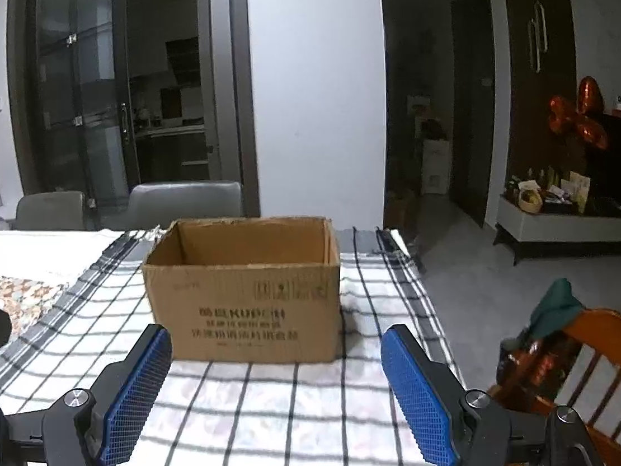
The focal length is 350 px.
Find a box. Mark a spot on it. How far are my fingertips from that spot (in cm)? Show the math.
Where the fingertips would meet: pixel (279, 328), depth ≈ 12.9 cm
Box: pixel (247, 290), depth ≈ 38.1 cm
Ahead = object depth - fingertip depth = 38.1 - 12.9 = 25.2 cm
Right of the fingertips ≈ -3.4 cm
Down from the fingertips ≈ 2.7 cm
Straight-line distance = √(ahead² + right² + down²) = √(25.2² + (-3.4)² + 2.7²) = 25.6 cm
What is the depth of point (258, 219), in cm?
50.4
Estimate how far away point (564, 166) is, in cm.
190.2
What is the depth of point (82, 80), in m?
1.59
